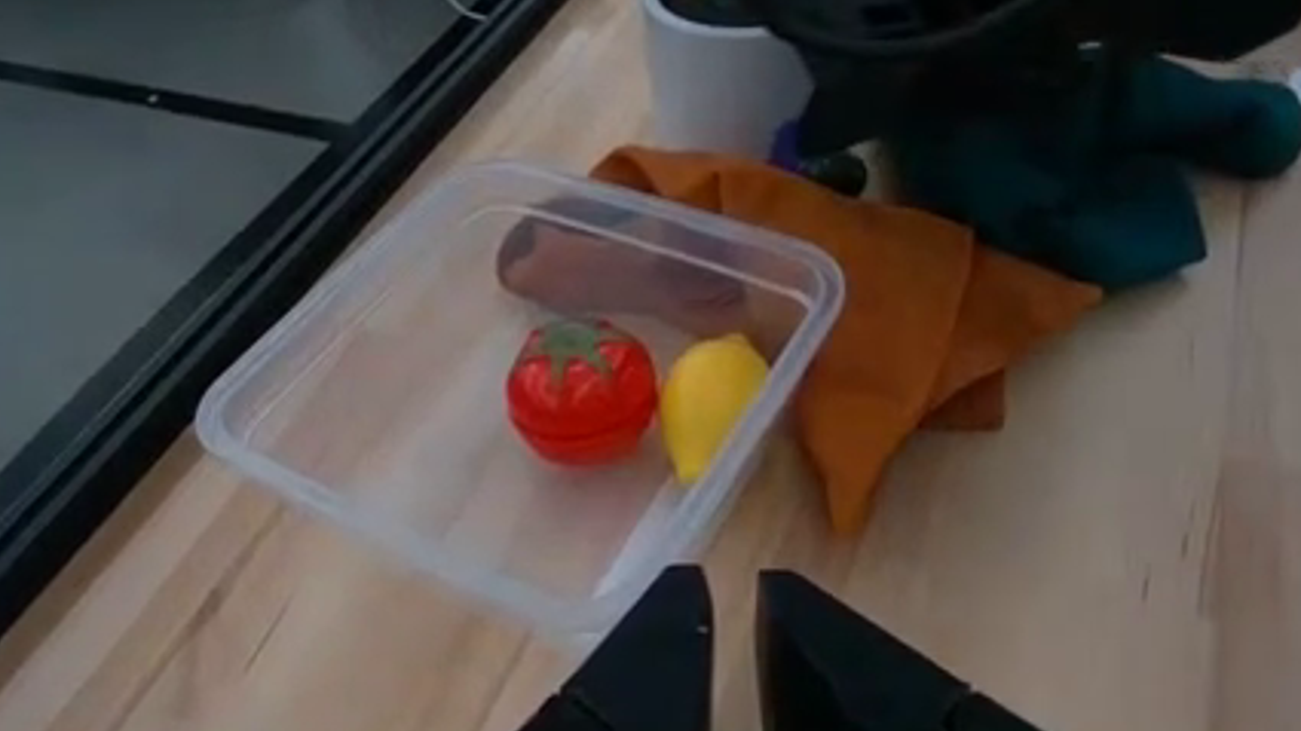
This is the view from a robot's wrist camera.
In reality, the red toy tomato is 5.2 cm wide.
